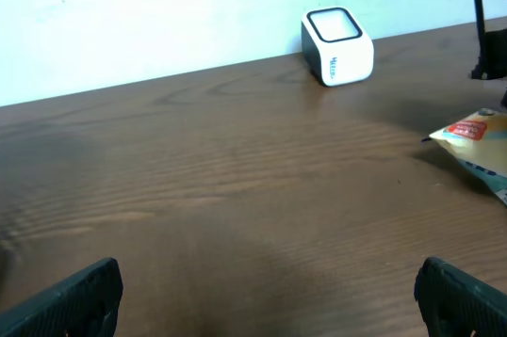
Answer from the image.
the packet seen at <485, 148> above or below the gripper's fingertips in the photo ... above
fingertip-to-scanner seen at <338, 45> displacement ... right 10.7 centimeters, up 3.7 centimeters and forward 40.3 centimeters
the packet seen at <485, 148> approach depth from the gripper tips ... 17.7 centimeters
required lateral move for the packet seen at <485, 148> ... right
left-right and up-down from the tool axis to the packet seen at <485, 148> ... right 19.5 centimeters and down 3.0 centimeters
